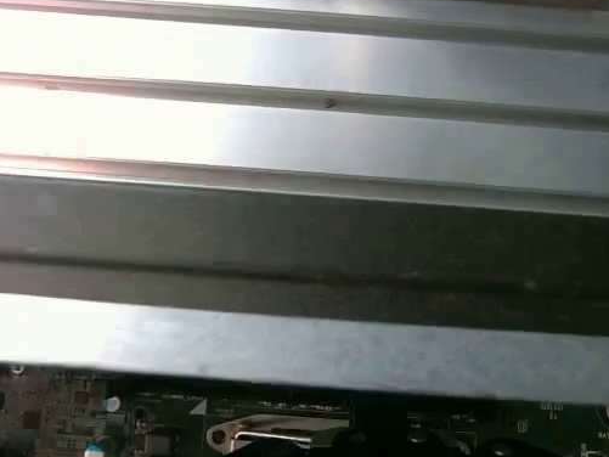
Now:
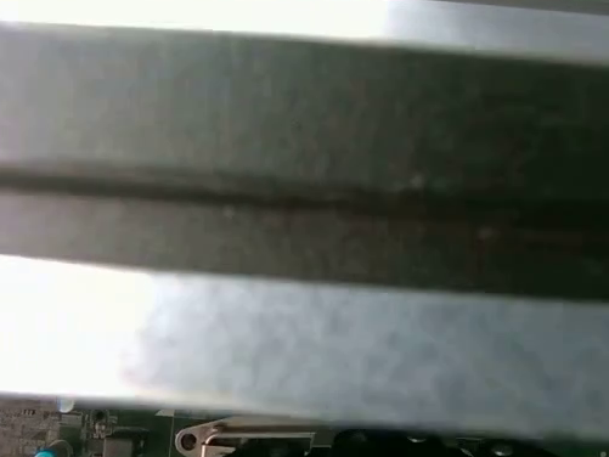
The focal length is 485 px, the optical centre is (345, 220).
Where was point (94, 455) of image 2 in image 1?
[136, 449]
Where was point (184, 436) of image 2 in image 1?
[214, 432]
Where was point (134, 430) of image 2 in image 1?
[171, 427]
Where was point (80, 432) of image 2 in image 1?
[123, 428]
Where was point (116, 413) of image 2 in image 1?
[154, 411]
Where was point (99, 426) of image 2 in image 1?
[140, 423]
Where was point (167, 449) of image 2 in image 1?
[199, 443]
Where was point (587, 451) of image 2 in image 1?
[570, 443]
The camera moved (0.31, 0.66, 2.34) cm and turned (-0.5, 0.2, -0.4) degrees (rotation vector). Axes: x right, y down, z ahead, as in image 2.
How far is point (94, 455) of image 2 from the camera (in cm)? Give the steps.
In image 1: (136, 449)
Lens distortion: small
With the camera's turn undone = (136, 449) rotated by (0.5, -0.2, 0.4) degrees = (133, 443)
Shift in x = 133 − 94 = 39 px
Pixels from centre = 133 − 345 = -212 px
Depth = (focal length × move right − pixels from centre × move ahead) / shift = (485 × 0.31 − (-212) × 2.34) / 39 = (150.35 − (-496.08)) / 39 = 646.43 / 39 = 16.6 cm
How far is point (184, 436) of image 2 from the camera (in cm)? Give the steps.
In image 1: (214, 432)
Lens distortion: small
With the camera's turn undone = (214, 432) rotated by (0.5, -0.2, 0.4) degrees = (211, 426)
Shift in x = 211 − 184 = 27 px
Pixels from centre = 211 − 345 = -134 px
Depth = (focal length × move right − pixels from centre × move ahead) / shift = (485 × 0.31 − (-134) × 2.34) / 27 = (150.35 − (-313.56)) / 27 = 463.91 / 27 = 17.2 cm
